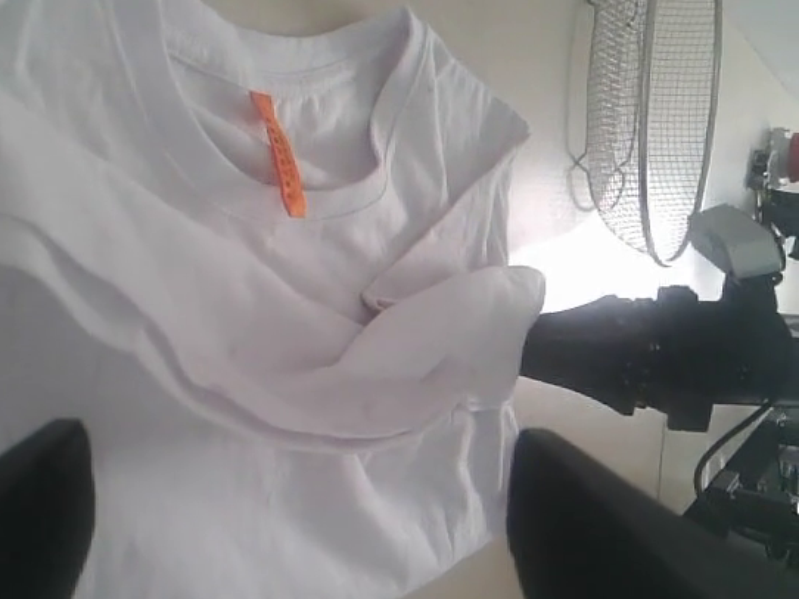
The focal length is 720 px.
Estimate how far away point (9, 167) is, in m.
0.222
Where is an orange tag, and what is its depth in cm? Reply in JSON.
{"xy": [289, 177], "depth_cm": 30.8}
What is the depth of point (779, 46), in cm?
103.3
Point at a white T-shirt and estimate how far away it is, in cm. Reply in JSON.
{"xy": [185, 317], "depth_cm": 28.8}
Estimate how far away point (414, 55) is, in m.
0.368
